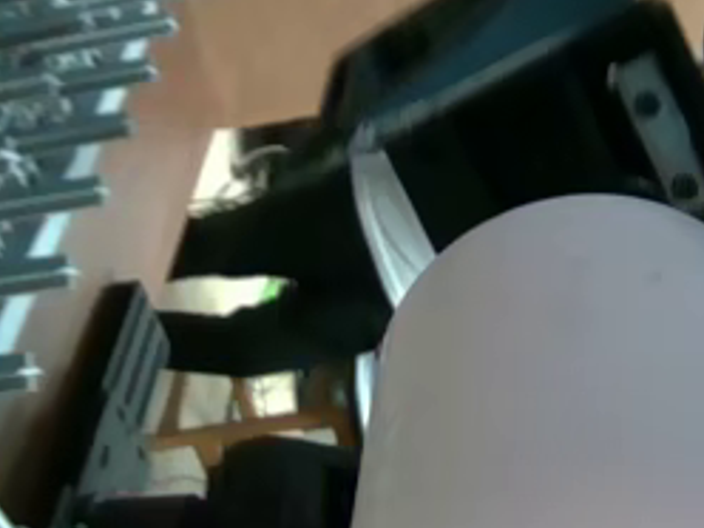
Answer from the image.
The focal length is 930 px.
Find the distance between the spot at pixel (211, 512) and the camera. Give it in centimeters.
42.8 centimeters
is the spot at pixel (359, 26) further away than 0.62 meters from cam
yes
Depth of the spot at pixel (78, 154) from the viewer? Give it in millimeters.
484 millimeters
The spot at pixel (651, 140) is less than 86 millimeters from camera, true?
no
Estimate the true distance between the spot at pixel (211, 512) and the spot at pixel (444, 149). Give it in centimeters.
27.4 centimeters
